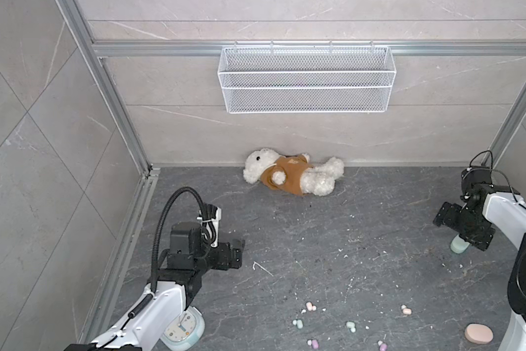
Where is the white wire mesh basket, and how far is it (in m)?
(268, 84), 0.958 m
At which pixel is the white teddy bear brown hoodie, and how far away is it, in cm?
(295, 172), 109.2 cm
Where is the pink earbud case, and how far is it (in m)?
(475, 332), 0.856 m
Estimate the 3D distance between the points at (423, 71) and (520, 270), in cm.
64.6
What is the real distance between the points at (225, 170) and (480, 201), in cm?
79.8
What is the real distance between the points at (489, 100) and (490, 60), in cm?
13.7
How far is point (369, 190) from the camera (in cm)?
116.9
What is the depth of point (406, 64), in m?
0.991
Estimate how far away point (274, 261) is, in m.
1.000
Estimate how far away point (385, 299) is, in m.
0.930
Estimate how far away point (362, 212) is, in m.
1.110
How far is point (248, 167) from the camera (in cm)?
115.0
